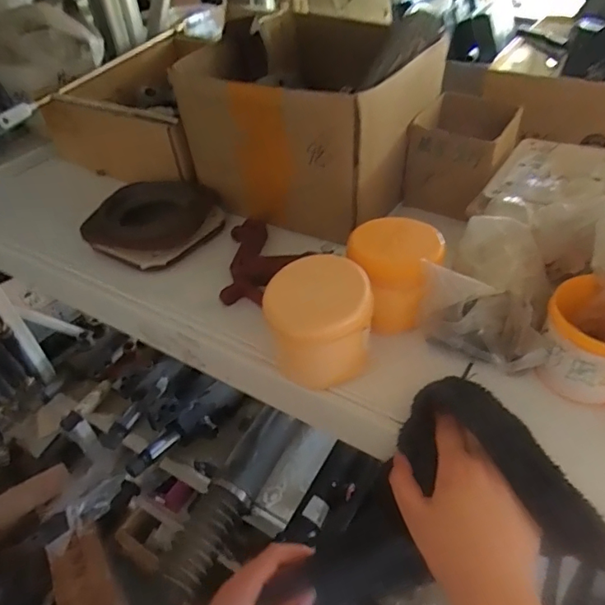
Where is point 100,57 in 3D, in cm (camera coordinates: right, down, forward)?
(-29.7, -36.2, 74.8)

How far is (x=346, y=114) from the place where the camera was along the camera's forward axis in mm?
433

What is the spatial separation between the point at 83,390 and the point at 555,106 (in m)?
0.852

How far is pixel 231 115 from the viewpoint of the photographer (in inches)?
19.97

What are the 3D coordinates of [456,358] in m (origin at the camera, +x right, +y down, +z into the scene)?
(0.135, 0.049, 0.422)

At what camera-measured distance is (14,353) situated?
2.619 ft

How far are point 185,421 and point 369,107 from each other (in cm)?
51.5

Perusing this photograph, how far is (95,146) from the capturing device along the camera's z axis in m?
0.669

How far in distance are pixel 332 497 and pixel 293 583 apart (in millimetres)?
276

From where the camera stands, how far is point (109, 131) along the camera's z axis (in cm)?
63.1

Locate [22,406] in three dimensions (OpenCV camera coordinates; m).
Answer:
(-0.475, 0.177, 0.846)

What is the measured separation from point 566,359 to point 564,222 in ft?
0.418

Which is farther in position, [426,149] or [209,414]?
[209,414]

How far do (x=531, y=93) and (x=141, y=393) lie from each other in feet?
2.194

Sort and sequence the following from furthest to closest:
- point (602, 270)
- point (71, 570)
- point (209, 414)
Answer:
point (71, 570)
point (209, 414)
point (602, 270)

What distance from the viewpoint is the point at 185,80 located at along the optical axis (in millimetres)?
529

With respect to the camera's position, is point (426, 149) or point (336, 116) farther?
point (426, 149)

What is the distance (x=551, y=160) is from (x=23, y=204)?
27.70 inches

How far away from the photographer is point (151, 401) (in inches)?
28.48

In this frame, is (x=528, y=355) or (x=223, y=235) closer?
(x=528, y=355)

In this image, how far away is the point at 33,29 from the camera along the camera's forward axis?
73.0 centimetres

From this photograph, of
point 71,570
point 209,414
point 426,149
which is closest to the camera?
point 426,149

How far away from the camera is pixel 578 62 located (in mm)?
557
